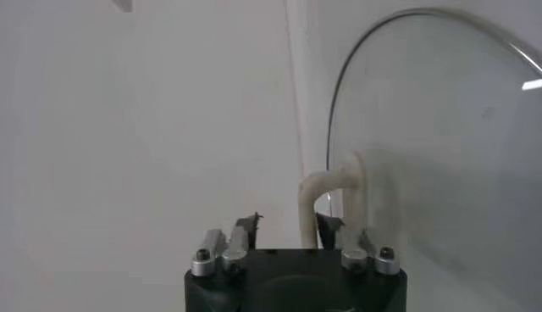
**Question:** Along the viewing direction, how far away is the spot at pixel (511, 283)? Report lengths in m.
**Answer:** approximately 0.12 m

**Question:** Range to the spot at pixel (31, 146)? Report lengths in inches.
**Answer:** approximately 18 in

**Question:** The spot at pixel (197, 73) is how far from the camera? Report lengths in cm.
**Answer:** approximately 47 cm

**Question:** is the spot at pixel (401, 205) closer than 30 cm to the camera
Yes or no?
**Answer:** yes

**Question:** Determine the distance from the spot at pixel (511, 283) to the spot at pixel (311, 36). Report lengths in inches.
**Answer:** approximately 13 in

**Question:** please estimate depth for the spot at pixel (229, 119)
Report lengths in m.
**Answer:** approximately 0.49 m

